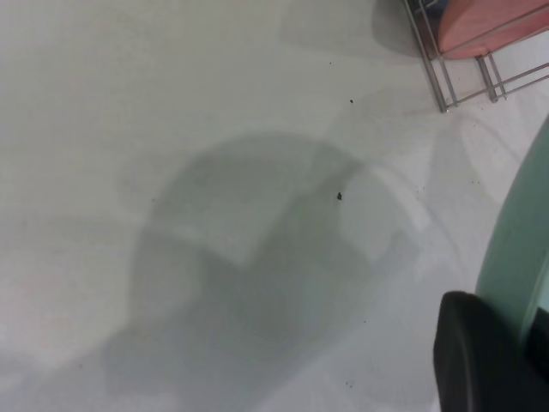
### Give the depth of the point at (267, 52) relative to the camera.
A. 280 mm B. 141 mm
A

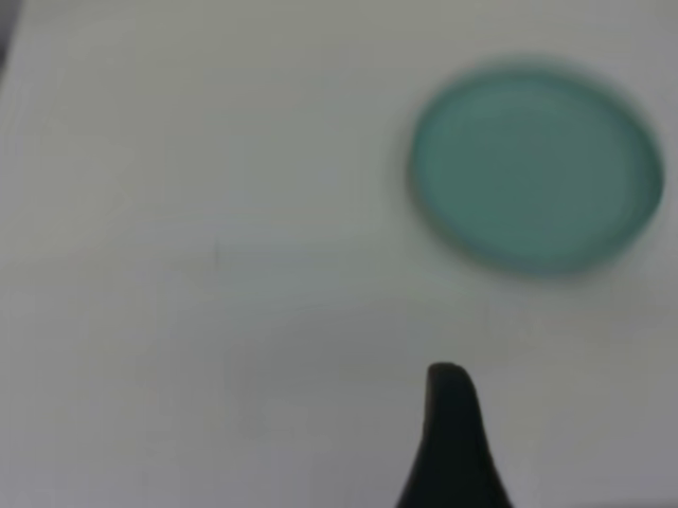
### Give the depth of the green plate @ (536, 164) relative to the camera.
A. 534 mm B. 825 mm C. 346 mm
A

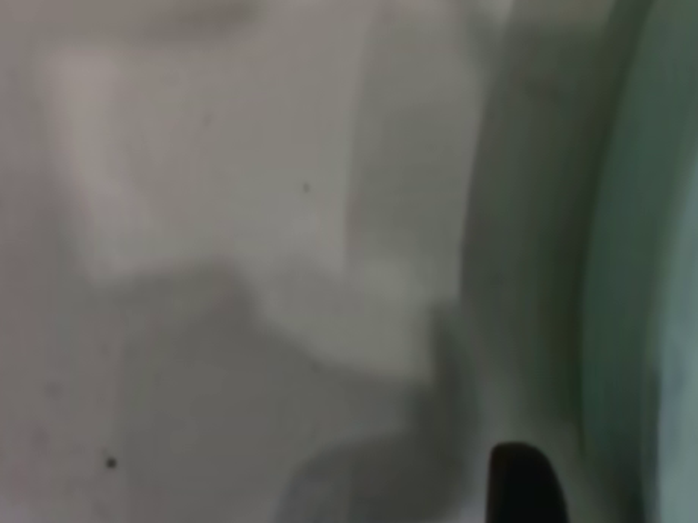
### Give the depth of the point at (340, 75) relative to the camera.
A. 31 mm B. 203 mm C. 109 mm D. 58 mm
C

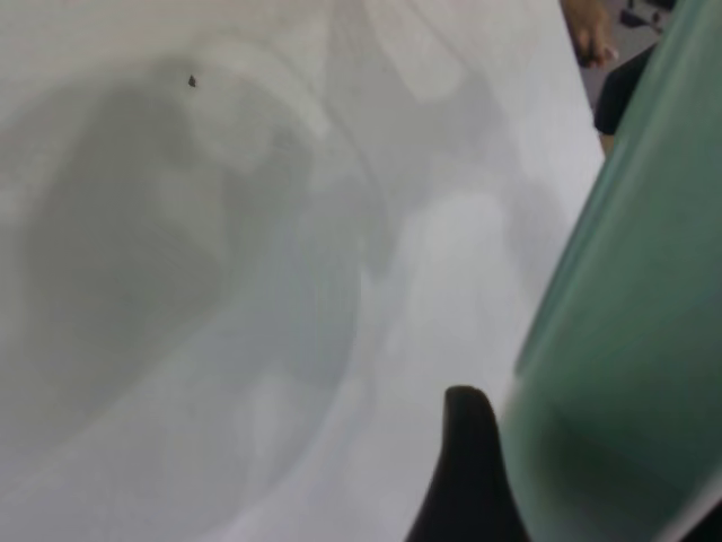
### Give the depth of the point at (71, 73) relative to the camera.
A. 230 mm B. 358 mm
A

